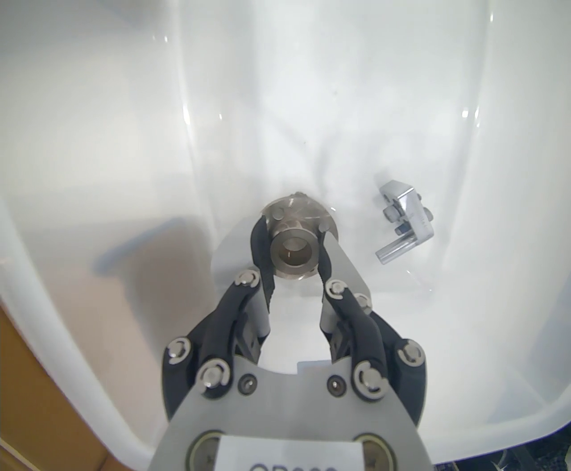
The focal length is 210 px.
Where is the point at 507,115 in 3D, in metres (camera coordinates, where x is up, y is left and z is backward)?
(0.074, -0.136, -0.117)

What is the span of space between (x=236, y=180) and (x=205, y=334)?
9.0 cm

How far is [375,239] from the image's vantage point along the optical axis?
5.83 inches

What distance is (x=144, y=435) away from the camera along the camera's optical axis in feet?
0.26

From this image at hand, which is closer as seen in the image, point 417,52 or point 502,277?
point 417,52

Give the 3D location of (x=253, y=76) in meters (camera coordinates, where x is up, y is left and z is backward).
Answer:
(0.085, 0.017, -0.111)

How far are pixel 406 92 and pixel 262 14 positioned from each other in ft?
0.28

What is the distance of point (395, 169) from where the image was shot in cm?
13.0

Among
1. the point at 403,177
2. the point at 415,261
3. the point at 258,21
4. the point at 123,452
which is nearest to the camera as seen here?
the point at 123,452

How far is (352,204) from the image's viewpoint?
13.8 cm

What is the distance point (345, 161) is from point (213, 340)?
0.12 metres

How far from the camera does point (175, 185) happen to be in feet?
0.39

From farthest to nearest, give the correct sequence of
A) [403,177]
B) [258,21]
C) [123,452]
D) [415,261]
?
[415,261] → [403,177] → [258,21] → [123,452]

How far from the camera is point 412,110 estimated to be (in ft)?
0.39

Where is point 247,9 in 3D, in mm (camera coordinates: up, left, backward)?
(113, 19, -99)

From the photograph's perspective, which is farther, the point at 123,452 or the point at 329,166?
the point at 329,166

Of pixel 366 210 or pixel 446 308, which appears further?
pixel 446 308

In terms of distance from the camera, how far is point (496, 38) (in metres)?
0.10

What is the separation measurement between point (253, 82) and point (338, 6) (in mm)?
56

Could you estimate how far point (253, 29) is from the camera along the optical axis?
0.10 meters

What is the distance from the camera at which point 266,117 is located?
0.12 m

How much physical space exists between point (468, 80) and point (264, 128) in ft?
0.39

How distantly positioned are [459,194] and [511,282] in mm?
102
